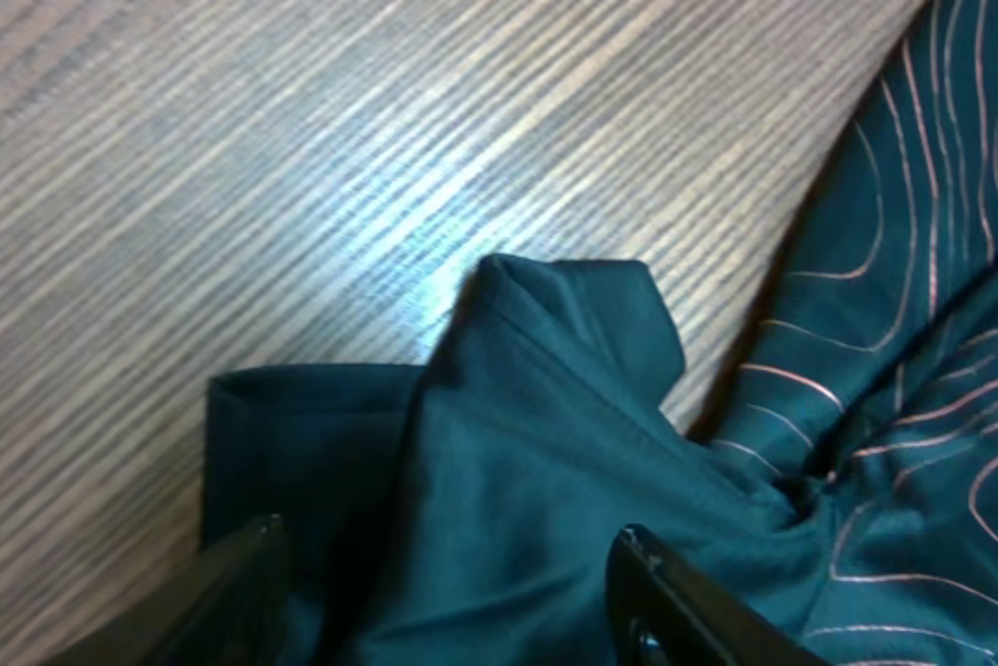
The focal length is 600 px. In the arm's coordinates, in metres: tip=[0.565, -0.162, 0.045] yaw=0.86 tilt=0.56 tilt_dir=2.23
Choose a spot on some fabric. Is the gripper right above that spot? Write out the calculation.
Fabric: at (457, 472)
Where the gripper would land: (429, 507)
Offset right in the image ≈ 0.006 m
Offset up in the image ≈ 0.007 m
Image right, in the arm's axes = (cos(yaw), sin(yaw)) = (cos(0.86), sin(0.86)) = (0.652, 0.758)
Image up, in the arm's axes = (-sin(yaw), cos(yaw)) = (-0.758, 0.652)
Move = offset right × image right + offset up × image up = 0.006 × (0.652, 0.758) + 0.007 × (-0.758, 0.652) = (-0.001, 0.009) m
Target = tip + move = (0.565, -0.162) + (-0.001, 0.009) = (0.564, -0.153) m
Distance to move = √((-0.001)² + 0.009²) = 0.009 m
Lined up (within 0.02 m)? 0.009 < 0.02, so yes
